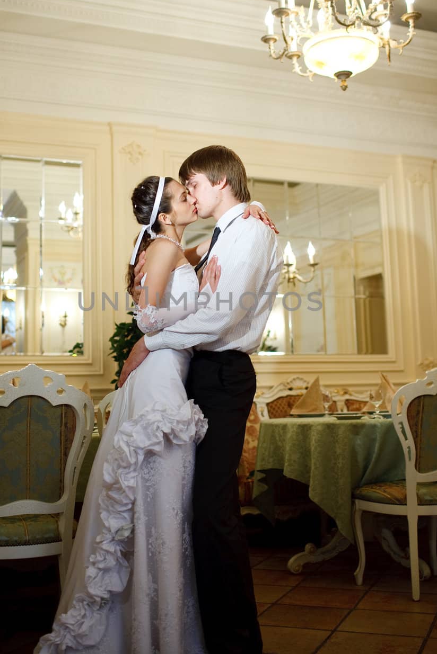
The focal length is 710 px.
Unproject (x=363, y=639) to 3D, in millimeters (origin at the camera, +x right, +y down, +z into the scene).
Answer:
(524, 1138, 2656)

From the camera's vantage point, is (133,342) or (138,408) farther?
(133,342)

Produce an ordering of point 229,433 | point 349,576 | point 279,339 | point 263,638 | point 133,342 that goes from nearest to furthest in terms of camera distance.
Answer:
1. point 229,433
2. point 263,638
3. point 349,576
4. point 133,342
5. point 279,339

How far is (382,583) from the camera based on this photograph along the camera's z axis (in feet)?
11.5

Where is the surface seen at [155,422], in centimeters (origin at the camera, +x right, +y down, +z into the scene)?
(-19, 29, 214)

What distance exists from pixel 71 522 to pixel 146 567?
2.04 ft

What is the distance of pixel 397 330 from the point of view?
672cm

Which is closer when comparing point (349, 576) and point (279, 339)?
point (349, 576)

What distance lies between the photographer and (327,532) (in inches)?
175

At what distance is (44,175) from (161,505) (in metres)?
4.11

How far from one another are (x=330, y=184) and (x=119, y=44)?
229 centimetres

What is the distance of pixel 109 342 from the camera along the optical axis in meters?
5.64

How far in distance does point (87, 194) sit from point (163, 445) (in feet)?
13.1

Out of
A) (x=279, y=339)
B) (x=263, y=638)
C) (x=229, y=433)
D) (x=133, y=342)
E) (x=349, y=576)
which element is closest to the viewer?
(x=229, y=433)

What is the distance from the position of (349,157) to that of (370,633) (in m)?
4.88

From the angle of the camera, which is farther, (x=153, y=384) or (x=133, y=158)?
(x=133, y=158)

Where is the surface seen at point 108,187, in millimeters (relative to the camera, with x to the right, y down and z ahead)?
(-908, -1156, 5822)

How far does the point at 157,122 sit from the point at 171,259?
3941 mm

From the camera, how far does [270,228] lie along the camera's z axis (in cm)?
234

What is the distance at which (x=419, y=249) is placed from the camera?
6882 mm

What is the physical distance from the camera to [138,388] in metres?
2.27

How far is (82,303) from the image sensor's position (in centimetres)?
566

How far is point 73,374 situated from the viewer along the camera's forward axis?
5.54 meters
